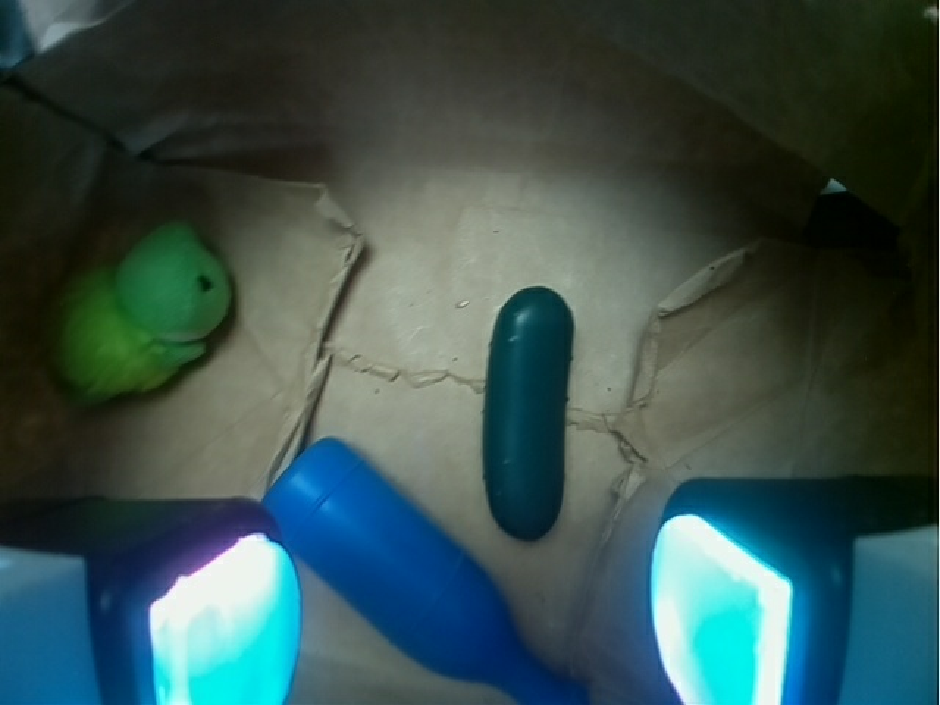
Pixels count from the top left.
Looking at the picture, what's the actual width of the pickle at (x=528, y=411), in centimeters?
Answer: 2.4 cm.
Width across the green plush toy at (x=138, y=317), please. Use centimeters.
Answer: 3.8 cm.
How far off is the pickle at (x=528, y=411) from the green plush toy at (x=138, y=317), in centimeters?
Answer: 12.0 cm.
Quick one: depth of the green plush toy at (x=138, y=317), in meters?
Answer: 0.143 m.
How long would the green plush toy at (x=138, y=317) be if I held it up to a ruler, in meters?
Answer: 0.061 m.
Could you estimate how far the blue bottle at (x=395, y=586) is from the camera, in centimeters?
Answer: 13.0 cm.
